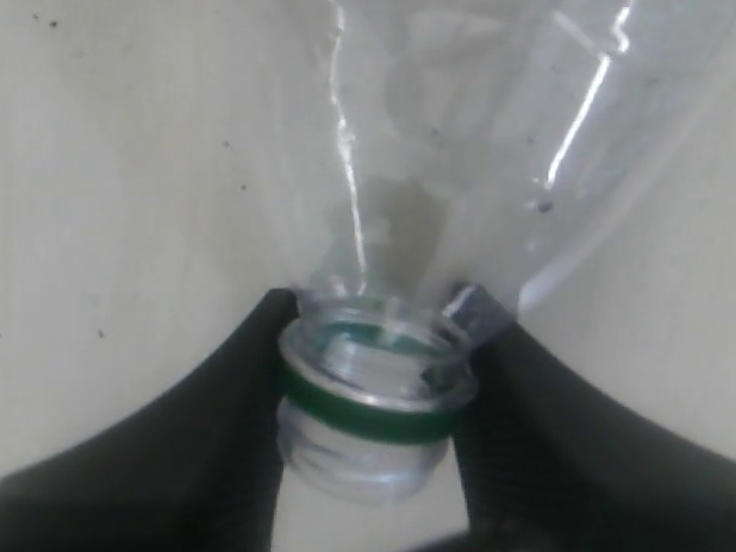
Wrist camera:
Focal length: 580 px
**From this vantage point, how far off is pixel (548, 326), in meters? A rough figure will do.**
about 0.13m

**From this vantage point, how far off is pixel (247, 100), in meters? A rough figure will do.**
about 0.13m

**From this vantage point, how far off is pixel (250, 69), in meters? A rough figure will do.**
about 0.12m

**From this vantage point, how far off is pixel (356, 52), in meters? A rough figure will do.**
about 0.12m

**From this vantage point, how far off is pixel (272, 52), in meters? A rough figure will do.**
about 0.12m

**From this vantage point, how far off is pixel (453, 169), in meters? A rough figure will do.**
about 0.13m

